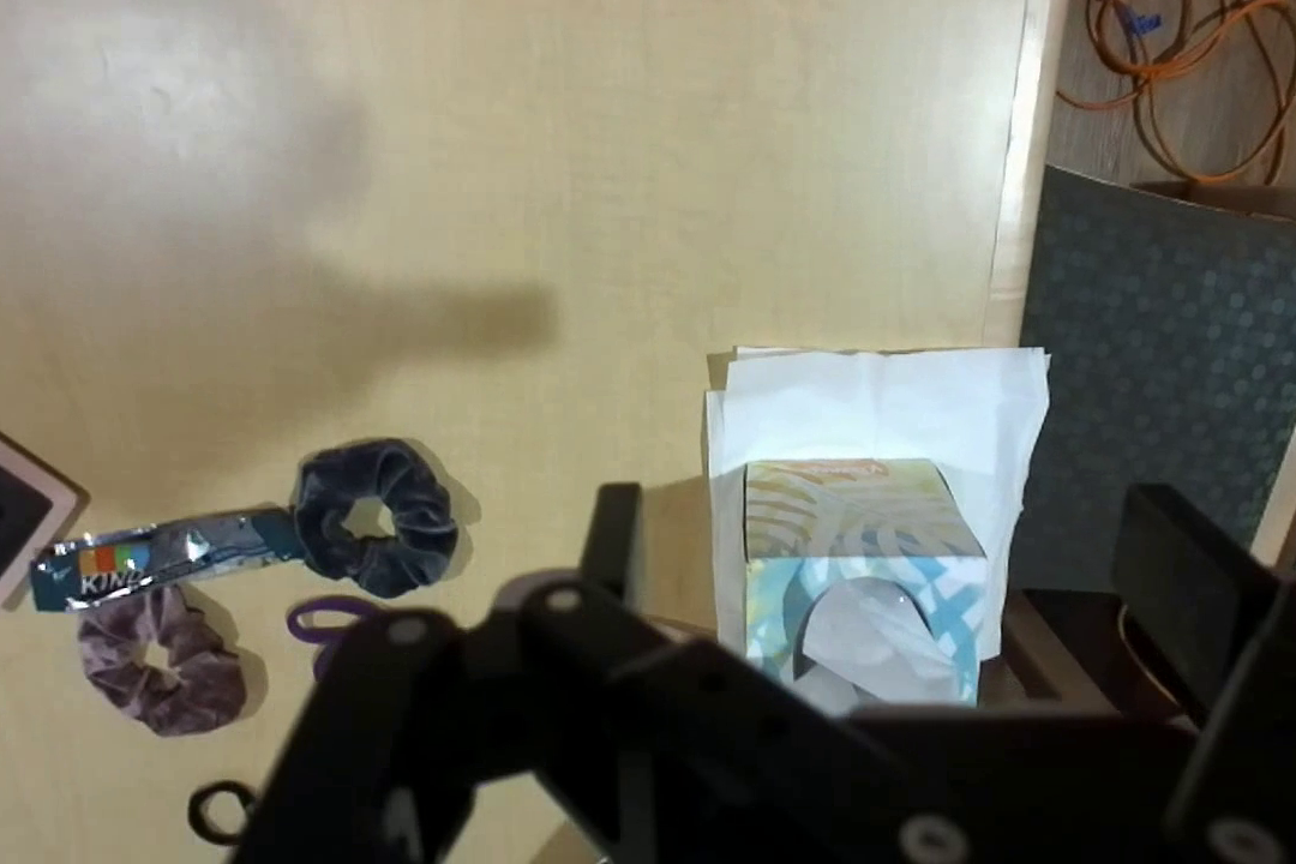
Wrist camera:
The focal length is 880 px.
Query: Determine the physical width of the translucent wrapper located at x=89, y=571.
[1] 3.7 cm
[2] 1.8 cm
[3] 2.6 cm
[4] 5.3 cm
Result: 1
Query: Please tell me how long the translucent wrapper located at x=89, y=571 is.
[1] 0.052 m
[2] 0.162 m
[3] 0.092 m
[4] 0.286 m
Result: 2
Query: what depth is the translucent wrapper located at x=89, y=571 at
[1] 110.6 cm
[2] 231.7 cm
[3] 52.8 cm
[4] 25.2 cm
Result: 3
